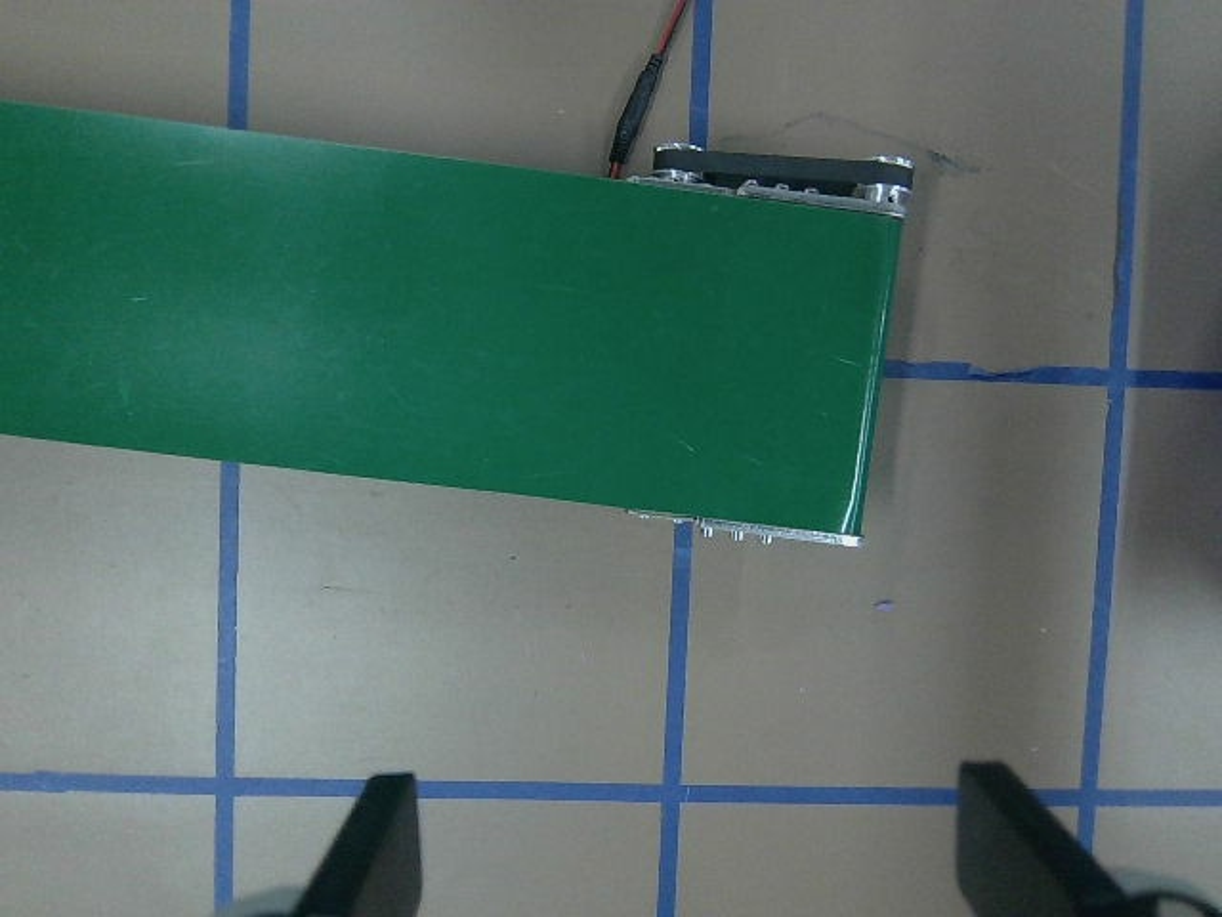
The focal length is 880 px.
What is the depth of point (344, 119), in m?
0.467
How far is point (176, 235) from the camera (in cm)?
40.2
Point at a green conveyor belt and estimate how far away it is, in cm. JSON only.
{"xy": [442, 325], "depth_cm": 40.7}
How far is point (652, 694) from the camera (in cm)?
49.2
